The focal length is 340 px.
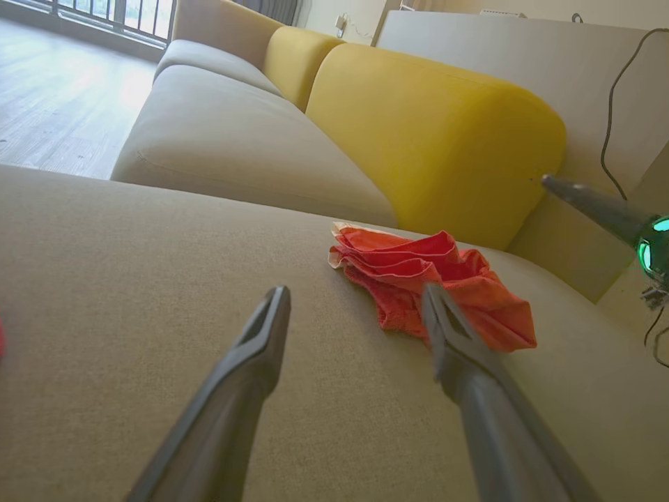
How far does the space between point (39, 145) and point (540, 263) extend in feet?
5.19

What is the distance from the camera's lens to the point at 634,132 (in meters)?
0.65

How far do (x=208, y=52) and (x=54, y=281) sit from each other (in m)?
2.11

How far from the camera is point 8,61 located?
1700mm

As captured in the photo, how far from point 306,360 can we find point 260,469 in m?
0.08

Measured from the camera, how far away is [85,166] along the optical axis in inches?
45.19

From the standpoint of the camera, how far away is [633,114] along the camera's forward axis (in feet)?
2.14

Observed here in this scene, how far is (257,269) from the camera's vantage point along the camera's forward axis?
32.4 centimetres

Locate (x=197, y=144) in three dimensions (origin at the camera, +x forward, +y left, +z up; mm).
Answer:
(648, 258, 201)

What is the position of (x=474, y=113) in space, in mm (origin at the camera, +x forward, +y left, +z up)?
(690, -291, 289)

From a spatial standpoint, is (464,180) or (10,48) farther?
(10,48)

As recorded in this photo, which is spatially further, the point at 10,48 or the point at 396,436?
the point at 10,48

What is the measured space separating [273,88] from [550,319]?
1.63m

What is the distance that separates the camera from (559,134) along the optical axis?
718 mm

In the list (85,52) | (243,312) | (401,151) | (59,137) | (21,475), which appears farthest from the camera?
(85,52)

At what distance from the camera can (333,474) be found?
19.7cm

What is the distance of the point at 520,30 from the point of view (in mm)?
937

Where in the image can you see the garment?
(431, 275)
